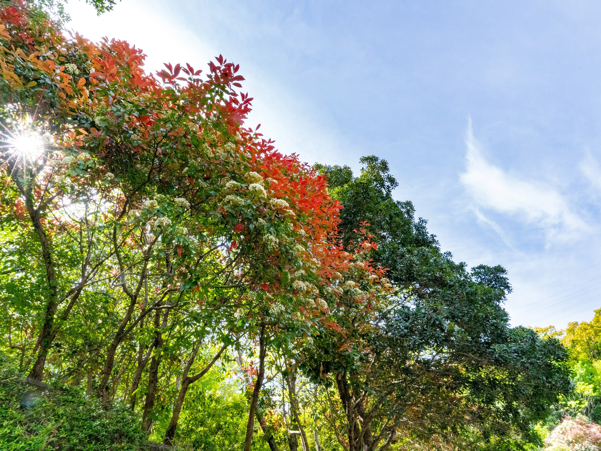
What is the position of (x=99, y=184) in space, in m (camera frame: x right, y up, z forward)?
(-2.55, 0.52, 3.64)

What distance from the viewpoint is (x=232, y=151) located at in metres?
3.25

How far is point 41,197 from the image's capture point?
3.61 meters

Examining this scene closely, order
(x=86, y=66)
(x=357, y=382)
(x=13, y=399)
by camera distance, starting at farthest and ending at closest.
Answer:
1. (x=357, y=382)
2. (x=86, y=66)
3. (x=13, y=399)

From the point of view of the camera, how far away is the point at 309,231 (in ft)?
13.3

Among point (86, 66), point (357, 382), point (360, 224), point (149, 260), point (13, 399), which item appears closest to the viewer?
point (13, 399)

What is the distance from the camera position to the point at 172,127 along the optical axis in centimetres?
293

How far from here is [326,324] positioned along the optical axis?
4365 mm

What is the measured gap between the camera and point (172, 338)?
4.32 meters

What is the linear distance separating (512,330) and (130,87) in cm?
773

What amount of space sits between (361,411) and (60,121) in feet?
25.5

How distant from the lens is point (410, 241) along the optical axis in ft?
27.6

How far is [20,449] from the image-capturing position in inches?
76.3

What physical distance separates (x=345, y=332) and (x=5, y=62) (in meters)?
5.12

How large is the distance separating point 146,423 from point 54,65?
561 centimetres

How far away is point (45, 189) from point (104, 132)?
125 cm

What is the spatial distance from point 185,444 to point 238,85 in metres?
6.36

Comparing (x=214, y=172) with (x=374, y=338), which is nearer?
(x=214, y=172)

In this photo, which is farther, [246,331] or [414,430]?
[414,430]

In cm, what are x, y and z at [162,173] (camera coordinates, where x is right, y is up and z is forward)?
(-166, 63, 351)

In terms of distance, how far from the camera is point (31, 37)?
3289 mm

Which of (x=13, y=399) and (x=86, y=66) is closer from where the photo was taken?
(x=13, y=399)

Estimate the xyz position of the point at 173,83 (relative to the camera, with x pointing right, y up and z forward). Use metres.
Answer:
(-1.29, 1.44, 2.96)
